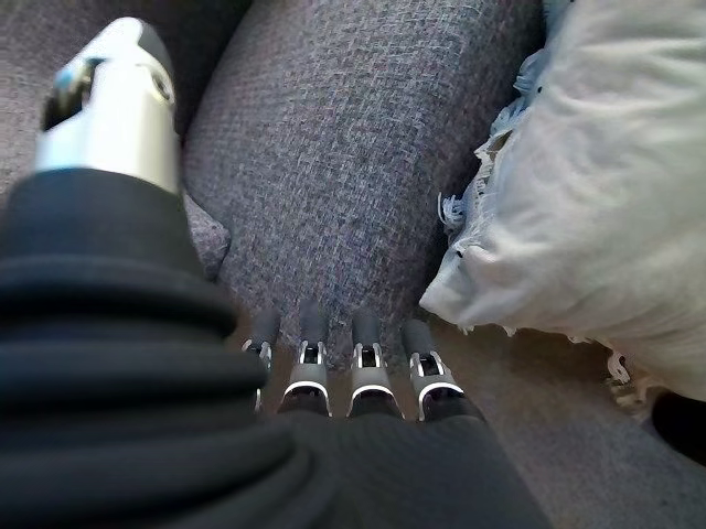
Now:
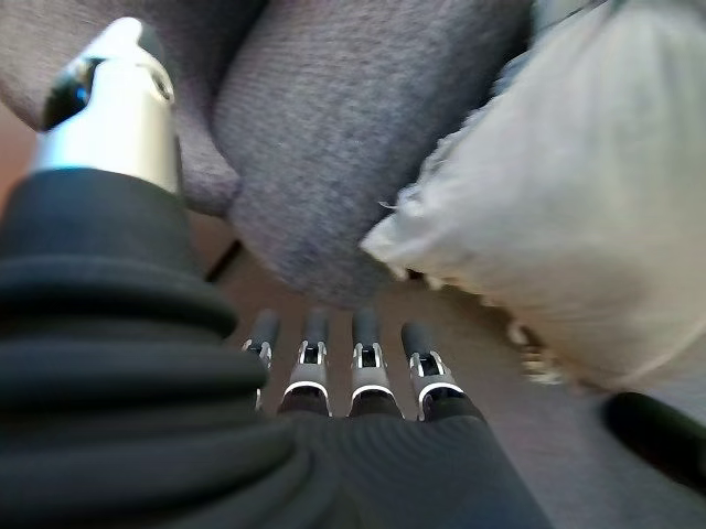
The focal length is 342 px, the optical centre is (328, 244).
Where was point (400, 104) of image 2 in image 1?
[423, 113]
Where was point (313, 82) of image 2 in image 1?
[302, 109]
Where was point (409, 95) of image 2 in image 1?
[432, 101]
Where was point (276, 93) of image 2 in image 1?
[257, 130]
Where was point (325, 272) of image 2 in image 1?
hidden
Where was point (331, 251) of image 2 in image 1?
[366, 307]
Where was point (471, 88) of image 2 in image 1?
[495, 87]
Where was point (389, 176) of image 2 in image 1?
[424, 203]
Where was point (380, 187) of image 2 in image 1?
[414, 218]
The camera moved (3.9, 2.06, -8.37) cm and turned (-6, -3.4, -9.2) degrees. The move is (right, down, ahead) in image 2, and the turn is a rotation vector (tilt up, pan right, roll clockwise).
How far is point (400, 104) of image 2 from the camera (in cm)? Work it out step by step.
In image 1: (423, 113)
Lens distortion: small
Corrected for the turn = (423, 113) rotated by (6, 3.4, 9.2) degrees = (474, 87)
Shift in x = 474 − 400 = 74 px
Pixels from centre = 474 − 328 = 146 px
Depth = (focal length × move right − pixels from centre × move ahead) / shift = (342 × 3.9 − 146 × (-8.37)) / 74 = (1333.8 − (-1222.02)) / 74 = 2555.82 / 74 = 34.5 cm
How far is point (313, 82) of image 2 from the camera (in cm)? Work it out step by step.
In image 1: (302, 109)
Lens distortion: small
Corrected for the turn = (302, 109) rotated by (6, 3.4, 9.2) degrees = (347, 65)
Shift in x = 347 − 313 = 34 px
Pixels from centre = 347 − 328 = 19 px
Depth = (focal length × move right − pixels from centre × move ahead) / shift = (342 × 3.9 − 19 × (-8.37)) / 34 = (1333.8 − (-159.03)) / 34 = 1492.83 / 34 = 43.9 cm
